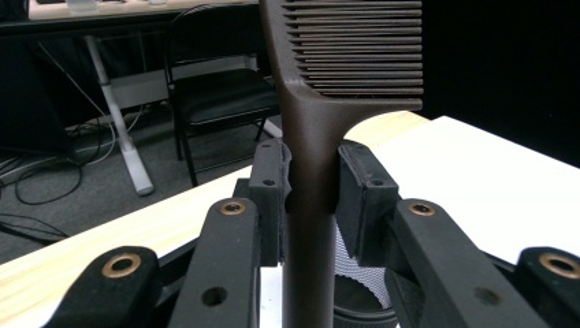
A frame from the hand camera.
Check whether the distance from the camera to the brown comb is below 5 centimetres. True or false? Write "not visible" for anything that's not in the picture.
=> False.
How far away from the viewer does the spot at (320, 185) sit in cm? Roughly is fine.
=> Approximately 10 centimetres.
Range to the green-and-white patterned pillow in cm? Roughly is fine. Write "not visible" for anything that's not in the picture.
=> not visible
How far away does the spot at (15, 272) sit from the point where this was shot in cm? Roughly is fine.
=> Approximately 31 centimetres.
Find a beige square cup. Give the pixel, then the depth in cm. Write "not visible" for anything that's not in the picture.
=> not visible
